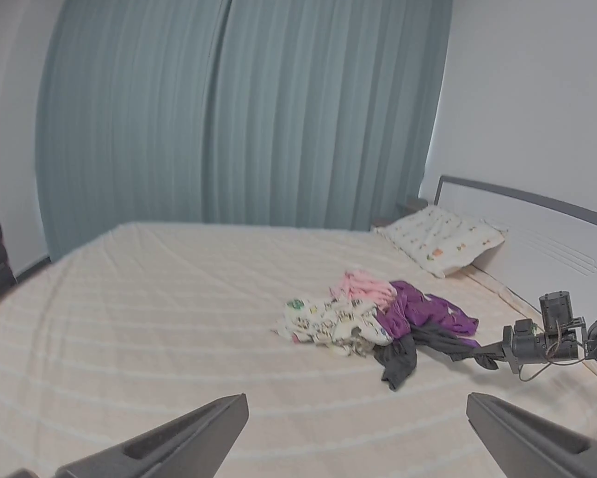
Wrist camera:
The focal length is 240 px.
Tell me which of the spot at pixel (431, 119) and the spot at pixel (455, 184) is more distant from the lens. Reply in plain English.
Farther: the spot at pixel (431, 119)

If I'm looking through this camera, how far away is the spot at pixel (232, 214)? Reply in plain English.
It's 1.81 m away.

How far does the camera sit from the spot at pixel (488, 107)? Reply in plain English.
Depth: 1.00 m.

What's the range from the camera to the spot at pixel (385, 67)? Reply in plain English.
It's 1.49 m away.

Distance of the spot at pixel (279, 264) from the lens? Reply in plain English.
That's 0.95 m.

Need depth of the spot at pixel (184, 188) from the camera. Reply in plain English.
Its depth is about 1.74 m.

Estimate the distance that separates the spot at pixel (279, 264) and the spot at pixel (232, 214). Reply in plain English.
Approximately 0.99 m.

